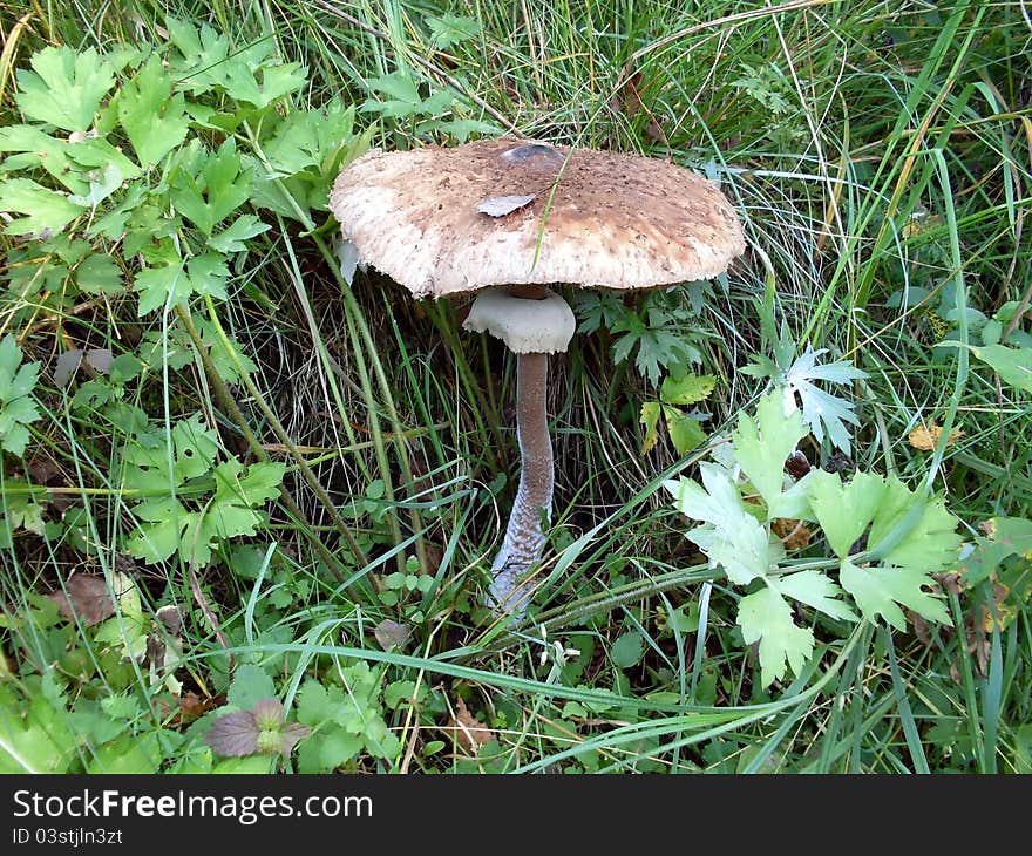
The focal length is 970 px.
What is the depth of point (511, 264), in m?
0.431
